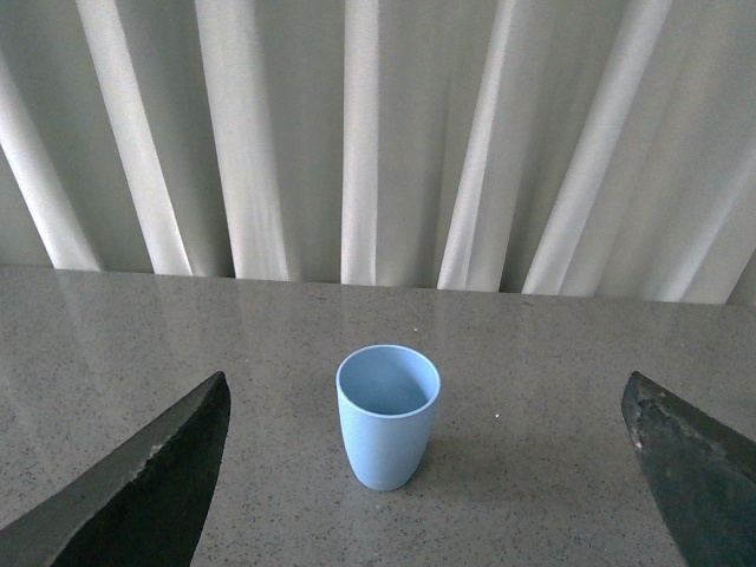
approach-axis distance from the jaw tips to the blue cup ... 15.9 centimetres
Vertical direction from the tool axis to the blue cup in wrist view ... Down
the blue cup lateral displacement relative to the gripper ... 0.2 centimetres left
